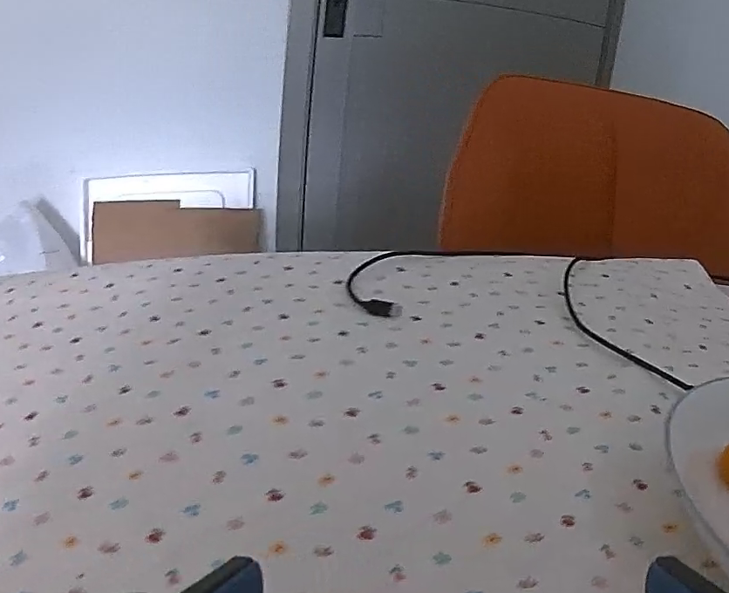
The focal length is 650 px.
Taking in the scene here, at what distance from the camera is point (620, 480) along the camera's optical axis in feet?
0.945

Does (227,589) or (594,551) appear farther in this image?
(594,551)

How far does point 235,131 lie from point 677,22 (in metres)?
1.132

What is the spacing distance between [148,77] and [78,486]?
1.496 m

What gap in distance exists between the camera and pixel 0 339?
1.291ft

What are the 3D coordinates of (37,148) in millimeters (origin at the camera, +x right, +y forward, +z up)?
(-878, 1554, 423)

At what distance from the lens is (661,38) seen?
1.432m

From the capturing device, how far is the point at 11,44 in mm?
1432

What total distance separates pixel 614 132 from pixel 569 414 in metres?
0.554

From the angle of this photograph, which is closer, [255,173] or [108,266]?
[108,266]

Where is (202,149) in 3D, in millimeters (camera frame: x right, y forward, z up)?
(-427, 1644, 392)

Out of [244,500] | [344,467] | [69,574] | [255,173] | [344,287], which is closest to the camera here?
[69,574]

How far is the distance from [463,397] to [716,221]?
58.6 cm

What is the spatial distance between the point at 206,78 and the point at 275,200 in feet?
1.243

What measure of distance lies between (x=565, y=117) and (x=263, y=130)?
3.467 ft

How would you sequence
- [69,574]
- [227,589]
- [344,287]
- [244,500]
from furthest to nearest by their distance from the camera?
[344,287]
[244,500]
[69,574]
[227,589]

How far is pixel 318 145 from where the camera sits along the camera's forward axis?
166.5 cm

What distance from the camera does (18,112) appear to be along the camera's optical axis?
1507 mm

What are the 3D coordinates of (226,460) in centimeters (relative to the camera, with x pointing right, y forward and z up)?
(-6.6, 29.2, -7.4)

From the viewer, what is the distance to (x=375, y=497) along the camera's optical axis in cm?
27.3

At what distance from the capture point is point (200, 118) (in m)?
1.608

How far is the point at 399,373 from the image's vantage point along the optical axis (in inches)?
14.53

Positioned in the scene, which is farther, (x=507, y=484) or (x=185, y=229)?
(x=185, y=229)
